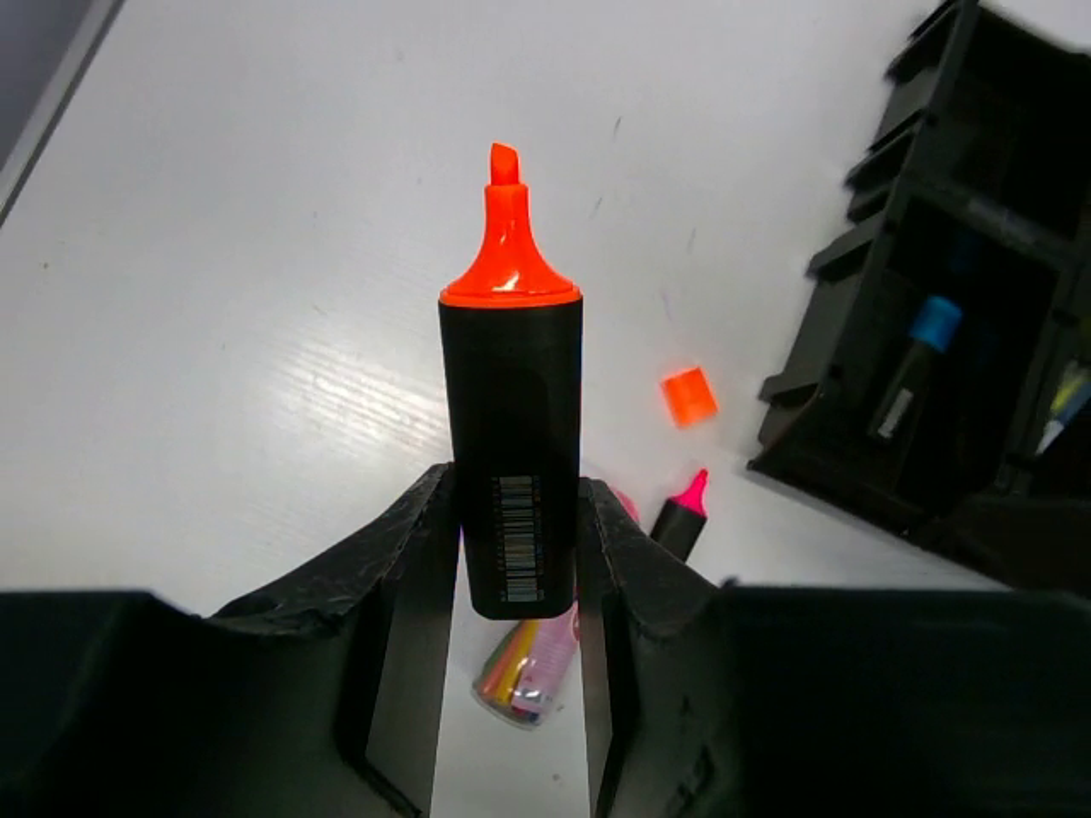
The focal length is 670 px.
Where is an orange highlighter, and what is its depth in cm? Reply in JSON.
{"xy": [513, 314], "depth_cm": 12.2}
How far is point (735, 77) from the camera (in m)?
0.443
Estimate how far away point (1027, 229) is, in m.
0.376
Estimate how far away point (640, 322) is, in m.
0.416
